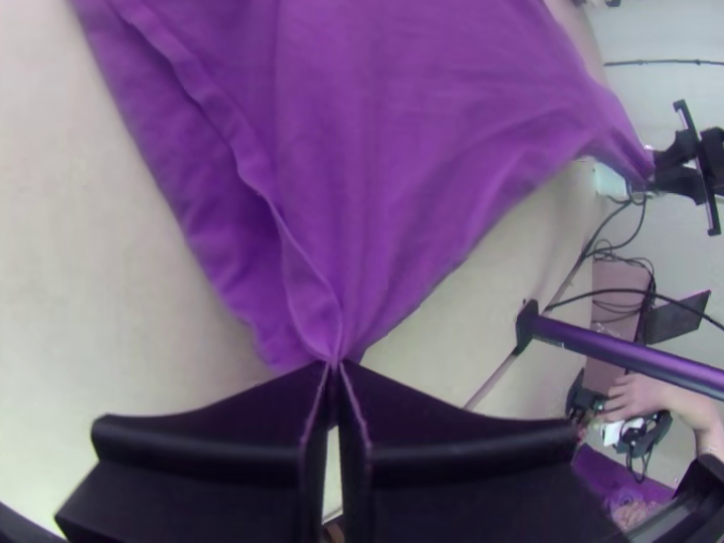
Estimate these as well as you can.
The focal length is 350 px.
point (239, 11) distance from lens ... 14 centimeters
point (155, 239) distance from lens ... 15 centimeters
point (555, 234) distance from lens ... 39 centimeters
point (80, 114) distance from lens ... 11 centimeters
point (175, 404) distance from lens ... 17 centimeters
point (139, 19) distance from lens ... 11 centimeters
